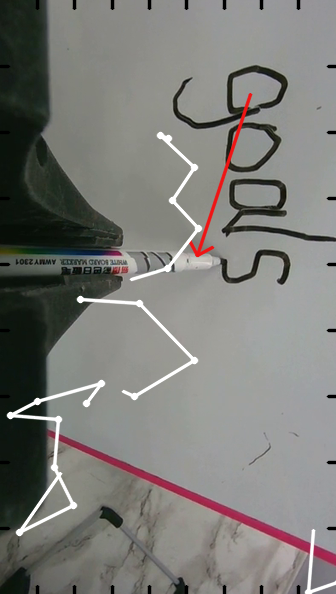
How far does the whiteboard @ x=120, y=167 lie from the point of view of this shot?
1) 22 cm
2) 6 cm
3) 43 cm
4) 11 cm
1) 22 cm
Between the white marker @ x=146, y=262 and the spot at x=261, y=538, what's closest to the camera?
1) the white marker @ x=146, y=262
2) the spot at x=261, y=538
1) the white marker @ x=146, y=262
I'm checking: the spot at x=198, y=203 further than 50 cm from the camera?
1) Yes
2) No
2) No
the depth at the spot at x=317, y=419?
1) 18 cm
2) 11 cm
1) 18 cm
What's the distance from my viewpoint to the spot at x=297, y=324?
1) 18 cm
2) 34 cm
1) 18 cm
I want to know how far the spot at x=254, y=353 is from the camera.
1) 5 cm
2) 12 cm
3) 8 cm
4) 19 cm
4) 19 cm
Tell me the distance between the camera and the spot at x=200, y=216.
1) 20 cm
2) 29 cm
1) 20 cm
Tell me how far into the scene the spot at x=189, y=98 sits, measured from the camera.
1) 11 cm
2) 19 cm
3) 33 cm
2) 19 cm
